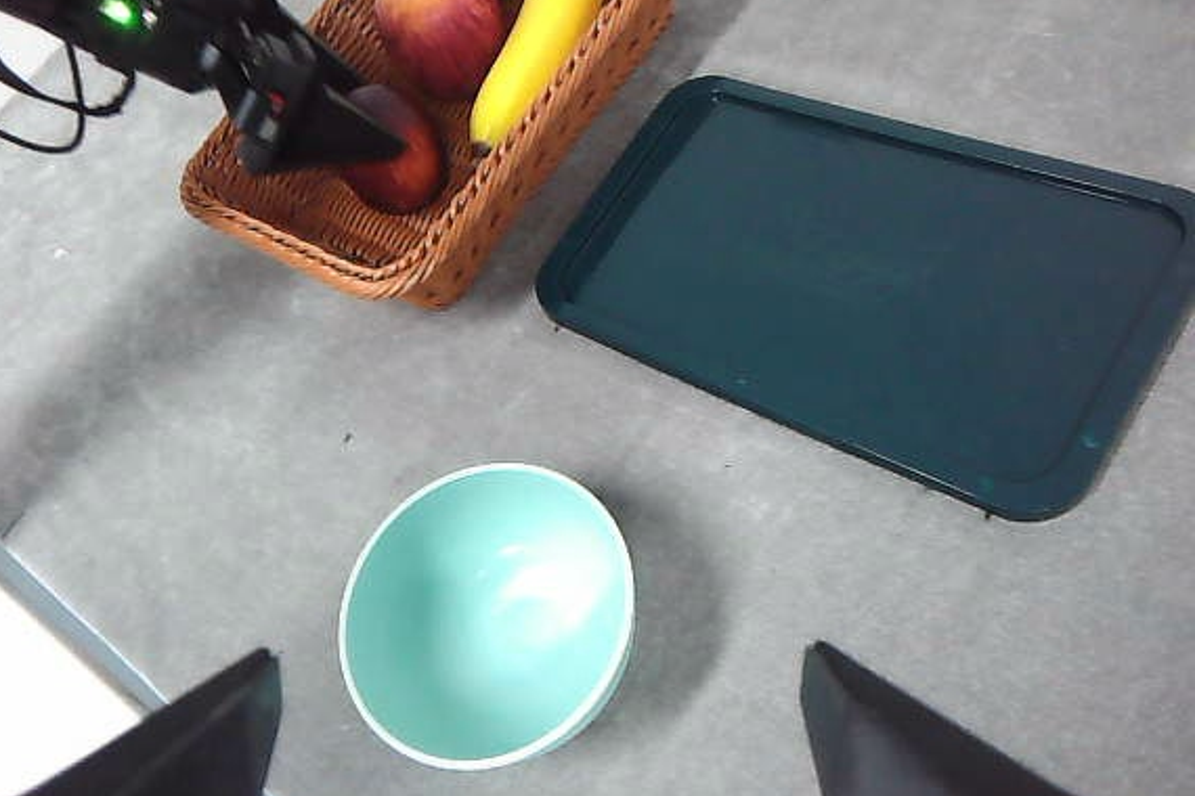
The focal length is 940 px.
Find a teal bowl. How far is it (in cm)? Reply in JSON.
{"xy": [485, 629], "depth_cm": 40.8}
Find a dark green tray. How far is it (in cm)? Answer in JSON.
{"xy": [954, 306], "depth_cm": 40.2}
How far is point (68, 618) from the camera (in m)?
0.499
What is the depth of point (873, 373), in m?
0.400
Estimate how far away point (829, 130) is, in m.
0.464
